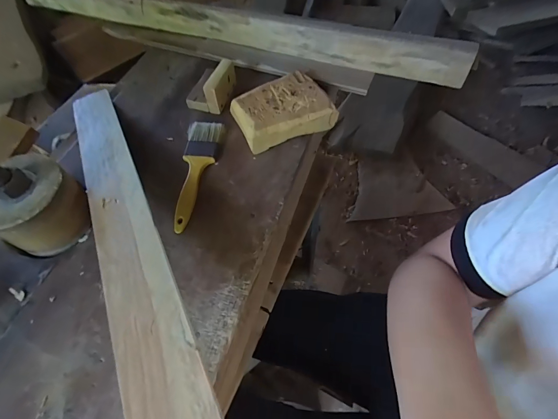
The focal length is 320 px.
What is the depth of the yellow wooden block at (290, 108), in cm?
47.1
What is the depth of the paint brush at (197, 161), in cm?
44.4
